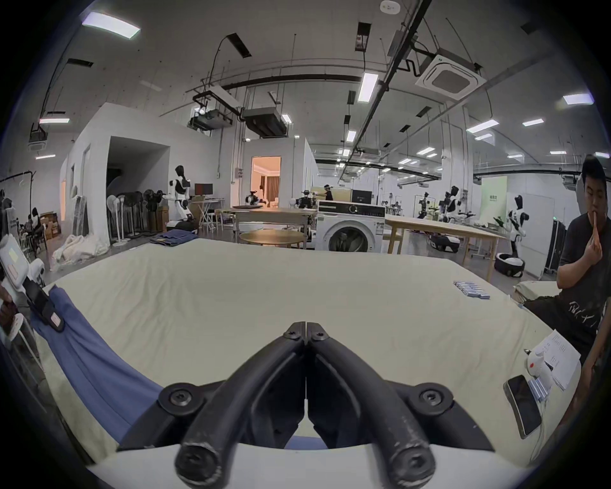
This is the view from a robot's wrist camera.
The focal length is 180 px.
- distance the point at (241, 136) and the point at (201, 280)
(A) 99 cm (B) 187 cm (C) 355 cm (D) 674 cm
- (D) 674 cm
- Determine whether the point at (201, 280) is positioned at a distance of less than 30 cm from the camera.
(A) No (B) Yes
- (A) No
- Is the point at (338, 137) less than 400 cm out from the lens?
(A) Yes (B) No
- (B) No
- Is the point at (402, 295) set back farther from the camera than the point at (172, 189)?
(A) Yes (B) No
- (B) No
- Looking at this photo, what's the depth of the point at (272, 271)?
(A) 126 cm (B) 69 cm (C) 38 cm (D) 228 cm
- (B) 69 cm
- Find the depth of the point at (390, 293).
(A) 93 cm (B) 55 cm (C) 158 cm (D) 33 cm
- (B) 55 cm
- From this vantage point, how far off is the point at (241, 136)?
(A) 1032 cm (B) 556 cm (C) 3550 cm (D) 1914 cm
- (B) 556 cm
